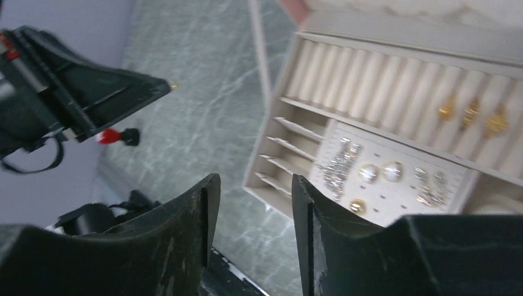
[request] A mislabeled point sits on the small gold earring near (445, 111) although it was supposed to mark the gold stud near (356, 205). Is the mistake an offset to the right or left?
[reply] Right
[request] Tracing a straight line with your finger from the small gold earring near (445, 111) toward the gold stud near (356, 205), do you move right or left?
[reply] Left
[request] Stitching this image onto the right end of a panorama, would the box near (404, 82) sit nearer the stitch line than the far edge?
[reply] No
